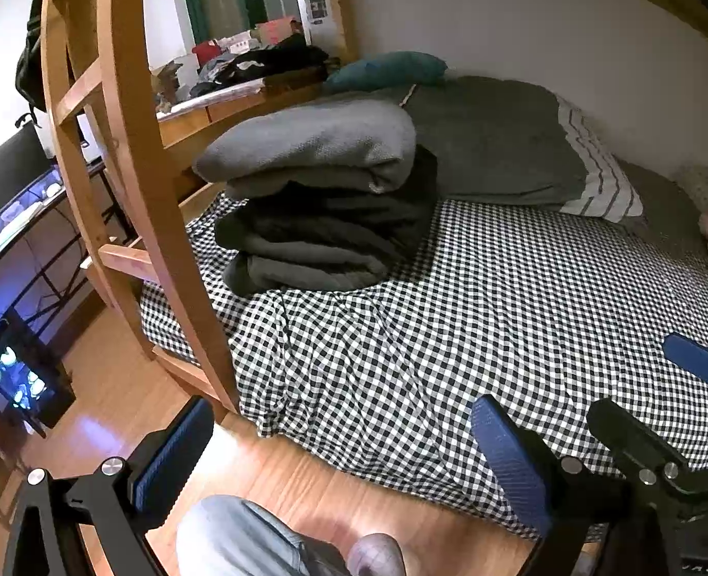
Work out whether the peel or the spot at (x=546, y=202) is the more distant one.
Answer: No peel in this image.
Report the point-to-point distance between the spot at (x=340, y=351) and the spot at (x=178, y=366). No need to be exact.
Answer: About 0.38 m.
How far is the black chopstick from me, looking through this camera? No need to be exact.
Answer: No black chopstick in this image.
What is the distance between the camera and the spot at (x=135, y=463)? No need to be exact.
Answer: About 0.07 m.
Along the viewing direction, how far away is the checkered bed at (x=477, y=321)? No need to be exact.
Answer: About 0.44 m.
